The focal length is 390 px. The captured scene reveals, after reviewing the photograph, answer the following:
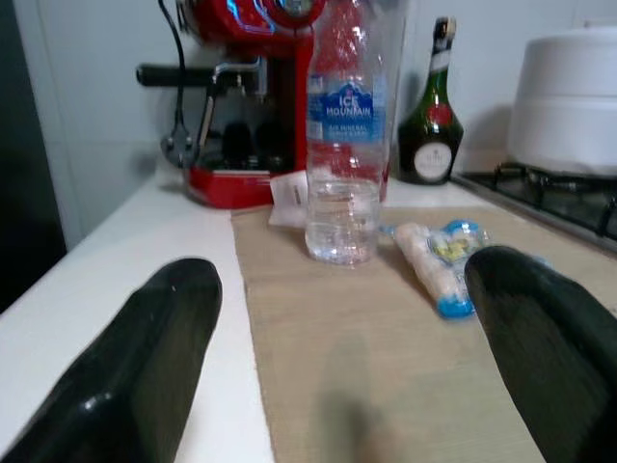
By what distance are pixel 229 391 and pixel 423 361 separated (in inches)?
4.15

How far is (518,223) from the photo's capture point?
461 mm

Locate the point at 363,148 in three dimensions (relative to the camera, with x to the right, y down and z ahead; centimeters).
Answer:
(3.8, -6.3, 29.3)

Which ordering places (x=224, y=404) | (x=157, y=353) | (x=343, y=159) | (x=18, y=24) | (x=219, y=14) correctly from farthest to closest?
1. (x=18, y=24)
2. (x=219, y=14)
3. (x=343, y=159)
4. (x=224, y=404)
5. (x=157, y=353)

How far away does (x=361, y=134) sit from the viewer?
286 millimetres

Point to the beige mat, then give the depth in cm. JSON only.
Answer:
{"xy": [386, 367], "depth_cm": 21.2}

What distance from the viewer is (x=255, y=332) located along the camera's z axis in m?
0.236

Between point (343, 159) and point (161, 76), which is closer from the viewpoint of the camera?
point (343, 159)

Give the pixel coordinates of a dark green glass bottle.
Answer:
(431,116)

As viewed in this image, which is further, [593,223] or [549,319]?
[593,223]

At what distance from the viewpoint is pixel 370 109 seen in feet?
0.914

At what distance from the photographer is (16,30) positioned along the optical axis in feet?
1.761

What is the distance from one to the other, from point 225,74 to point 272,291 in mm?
298

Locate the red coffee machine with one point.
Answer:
(246, 107)

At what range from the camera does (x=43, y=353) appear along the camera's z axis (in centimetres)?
21.0

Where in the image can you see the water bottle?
(344,145)

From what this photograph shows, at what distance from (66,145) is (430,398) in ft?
2.184

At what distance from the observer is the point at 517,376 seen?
0.263 feet

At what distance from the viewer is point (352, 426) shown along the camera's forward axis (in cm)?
17.4

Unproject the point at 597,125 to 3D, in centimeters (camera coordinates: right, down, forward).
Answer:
(35.4, -13.3, 48.6)

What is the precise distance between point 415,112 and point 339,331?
1.495 ft
